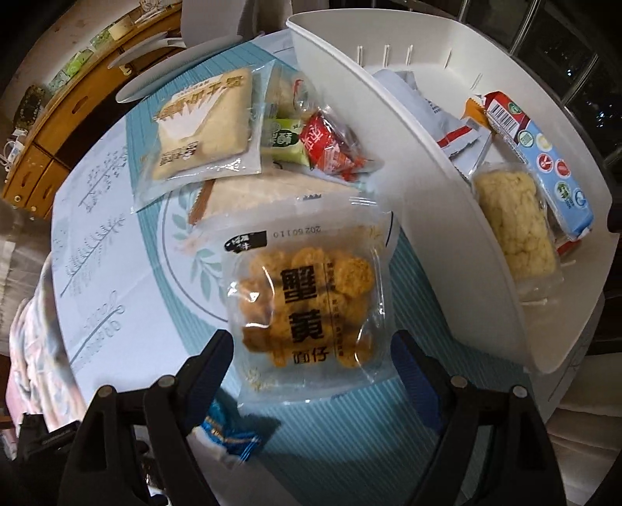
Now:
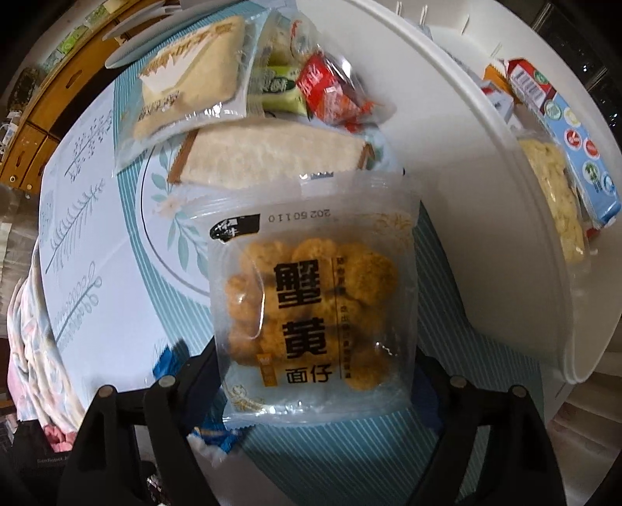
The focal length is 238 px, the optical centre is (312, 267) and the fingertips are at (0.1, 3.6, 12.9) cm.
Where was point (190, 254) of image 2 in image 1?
[212, 288]
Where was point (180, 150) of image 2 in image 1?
[200, 194]
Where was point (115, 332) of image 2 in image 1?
[137, 356]
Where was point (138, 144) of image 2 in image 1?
[158, 186]
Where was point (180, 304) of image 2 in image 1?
[204, 330]
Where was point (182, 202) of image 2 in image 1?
[203, 240]
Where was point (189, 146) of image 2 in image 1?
[208, 192]
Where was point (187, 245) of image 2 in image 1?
[209, 280]
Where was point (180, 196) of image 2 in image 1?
[201, 236]
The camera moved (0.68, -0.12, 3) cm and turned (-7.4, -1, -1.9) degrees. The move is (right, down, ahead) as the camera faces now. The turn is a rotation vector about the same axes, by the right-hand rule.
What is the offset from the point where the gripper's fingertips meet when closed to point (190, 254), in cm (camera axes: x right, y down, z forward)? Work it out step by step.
Same point in image 1: (212, 288)
Lens distortion: too large to triangulate
Estimated depth ≈ 14.0 cm
Right of the camera ≈ -7.9 cm
Down from the camera ≈ -0.8 cm
From the fingertips = (right, down, depth) − fingertips = (-7.9, -0.8, 14.0) − (0.1, 3.6, 12.9) = (-8.0, -4.4, 1.1) cm
Between the fingers? no
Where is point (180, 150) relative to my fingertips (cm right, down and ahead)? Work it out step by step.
Same point in image 1: (200, 194)
Lens distortion: too large to triangulate
Estimated depth ≈ 13.7 cm
Right of the camera ≈ -9.4 cm
Down from the camera ≈ -8.4 cm
From the fingertips = (right, down, depth) − fingertips = (-9.4, -8.4, 13.7) − (0.1, 3.6, 12.9) = (-9.5, -12.0, 0.8) cm
Between the fingers? no
